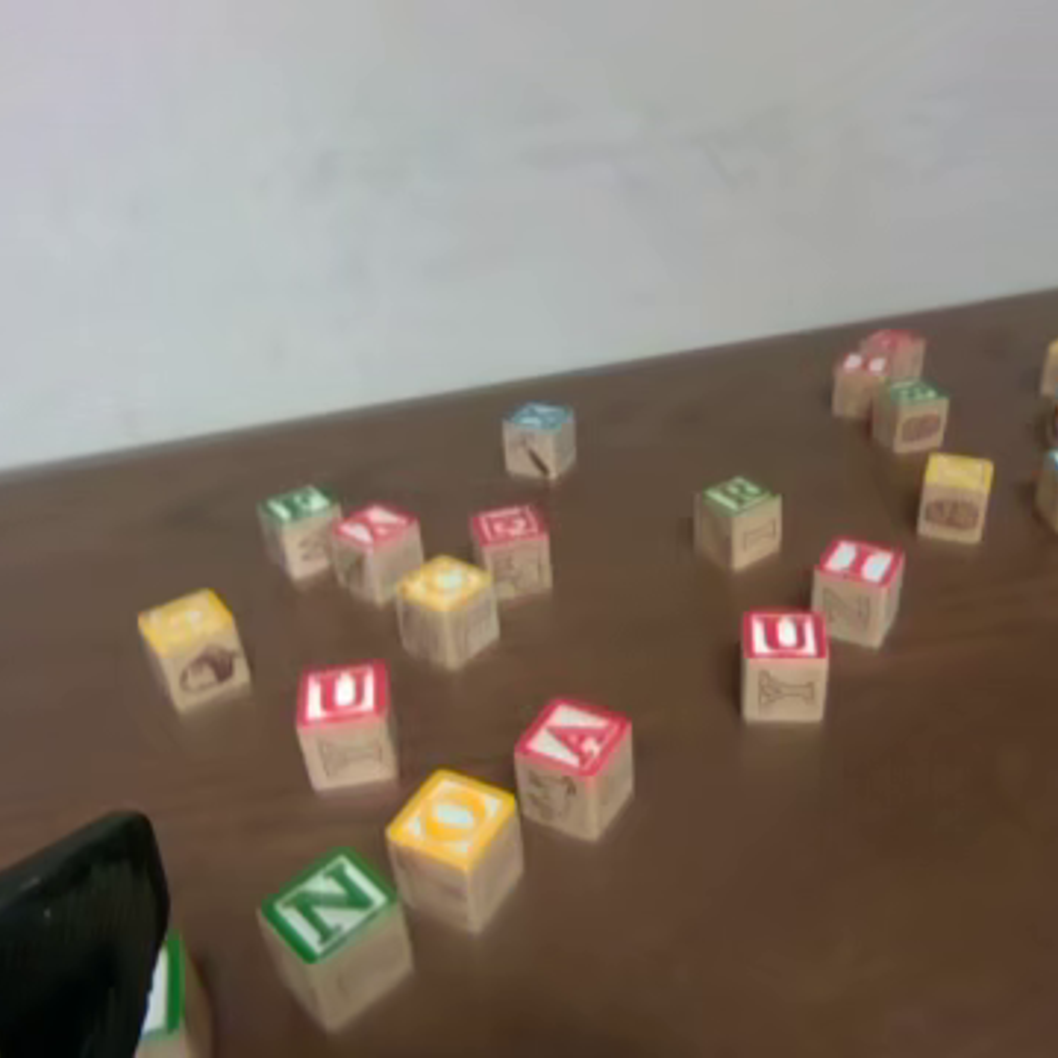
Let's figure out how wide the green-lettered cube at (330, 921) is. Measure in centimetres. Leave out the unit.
3.6

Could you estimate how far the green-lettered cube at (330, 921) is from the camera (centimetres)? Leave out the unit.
25.3

